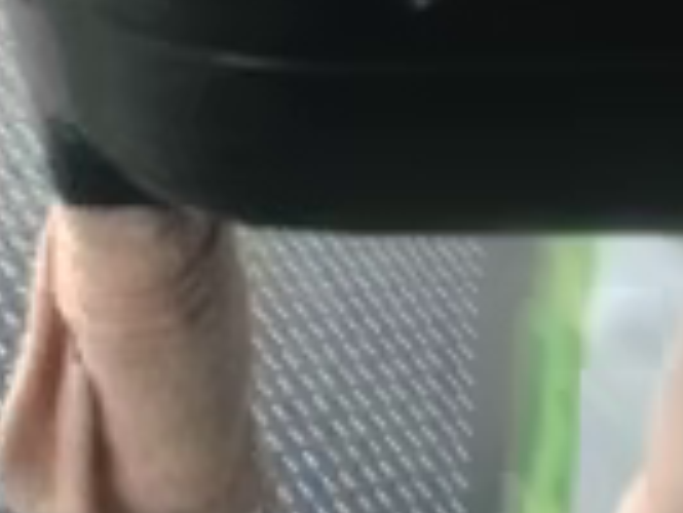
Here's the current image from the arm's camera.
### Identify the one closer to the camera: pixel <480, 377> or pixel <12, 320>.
pixel <12, 320>

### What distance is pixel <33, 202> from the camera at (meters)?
0.744 m

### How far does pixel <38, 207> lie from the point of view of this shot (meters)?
0.743 m

